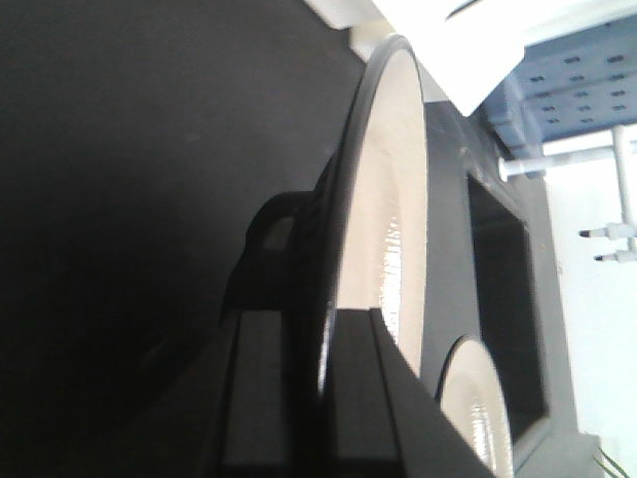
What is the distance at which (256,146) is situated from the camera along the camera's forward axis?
30.0 cm

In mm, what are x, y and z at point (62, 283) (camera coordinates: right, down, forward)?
(-94, 16, 186)

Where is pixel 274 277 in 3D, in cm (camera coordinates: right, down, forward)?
(-1.6, 1.4, 18.2)

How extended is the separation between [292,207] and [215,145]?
7.8 cm

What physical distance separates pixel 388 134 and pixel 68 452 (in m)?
0.17

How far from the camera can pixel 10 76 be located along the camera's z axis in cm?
17.8

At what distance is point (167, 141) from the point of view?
0.24m

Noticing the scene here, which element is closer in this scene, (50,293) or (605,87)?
(50,293)

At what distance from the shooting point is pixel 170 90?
0.24 metres

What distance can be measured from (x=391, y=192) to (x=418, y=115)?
41mm

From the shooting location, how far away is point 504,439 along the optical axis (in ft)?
1.57

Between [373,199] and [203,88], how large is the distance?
10.9cm

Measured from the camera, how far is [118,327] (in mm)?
203

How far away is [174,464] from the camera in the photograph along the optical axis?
0.212 ft

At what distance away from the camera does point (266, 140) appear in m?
0.31

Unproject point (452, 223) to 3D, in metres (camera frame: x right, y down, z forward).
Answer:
(0.169, -0.020, 0.648)

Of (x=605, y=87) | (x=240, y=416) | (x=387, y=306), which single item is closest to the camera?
(x=240, y=416)

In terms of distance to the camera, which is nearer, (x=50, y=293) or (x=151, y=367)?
(x=50, y=293)

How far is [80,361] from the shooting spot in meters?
0.19

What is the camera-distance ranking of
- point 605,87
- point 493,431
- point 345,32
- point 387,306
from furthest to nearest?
point 605,87 > point 493,431 > point 345,32 > point 387,306

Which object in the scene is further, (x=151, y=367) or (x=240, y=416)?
(x=151, y=367)

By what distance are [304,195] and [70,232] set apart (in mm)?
93

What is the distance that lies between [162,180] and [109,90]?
4.4cm
